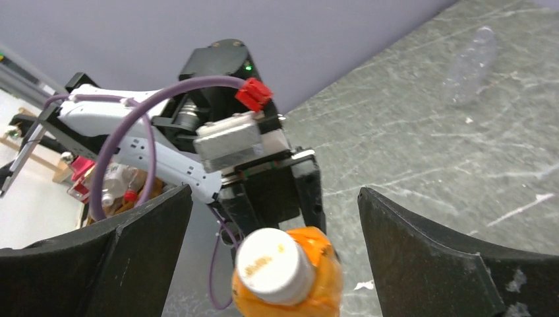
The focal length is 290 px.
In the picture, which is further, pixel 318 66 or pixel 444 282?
pixel 318 66

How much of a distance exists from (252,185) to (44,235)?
10.434 feet

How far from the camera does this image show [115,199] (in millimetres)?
859

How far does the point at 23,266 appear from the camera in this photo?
5.5 centimetres

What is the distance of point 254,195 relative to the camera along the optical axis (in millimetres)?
246

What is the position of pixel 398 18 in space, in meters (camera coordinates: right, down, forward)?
(0.299, -0.364, 0.744)

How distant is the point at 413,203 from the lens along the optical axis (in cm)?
50.6

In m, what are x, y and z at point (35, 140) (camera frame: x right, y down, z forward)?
(-0.681, -0.046, 0.773)

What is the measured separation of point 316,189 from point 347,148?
43.1 centimetres

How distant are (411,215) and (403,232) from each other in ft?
0.043

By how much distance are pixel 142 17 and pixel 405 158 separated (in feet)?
2.031

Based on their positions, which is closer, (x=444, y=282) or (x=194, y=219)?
(x=444, y=282)

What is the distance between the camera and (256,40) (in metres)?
0.694

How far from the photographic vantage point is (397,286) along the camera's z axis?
0.096 metres

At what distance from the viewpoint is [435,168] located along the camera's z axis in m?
0.521

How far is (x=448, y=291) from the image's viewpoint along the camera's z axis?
0.218 ft

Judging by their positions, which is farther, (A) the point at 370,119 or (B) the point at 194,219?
(B) the point at 194,219
